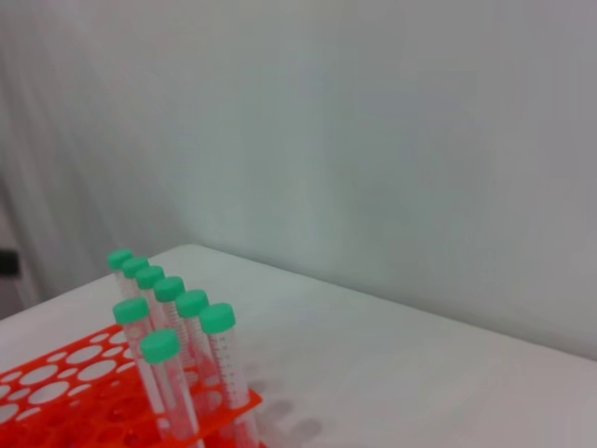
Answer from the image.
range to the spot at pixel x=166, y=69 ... 27.8 in
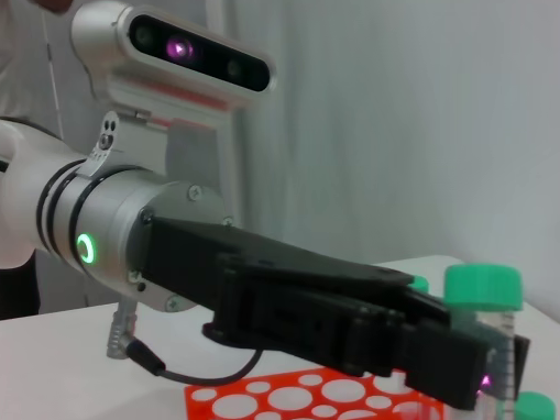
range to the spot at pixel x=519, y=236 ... 25.7 in
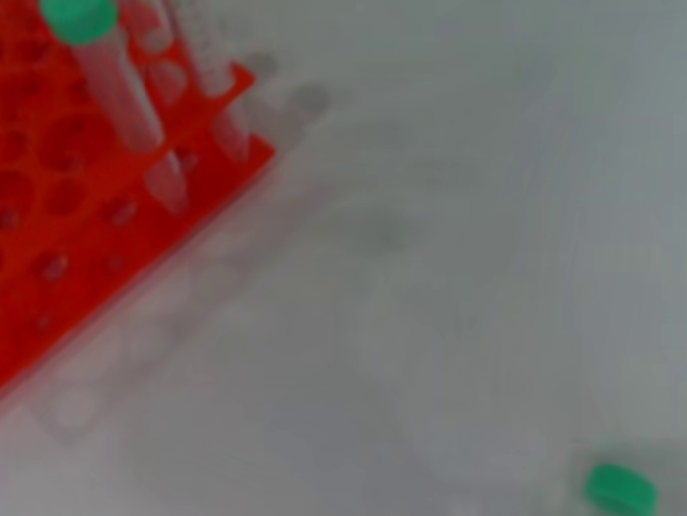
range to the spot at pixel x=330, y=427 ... 11.4 in
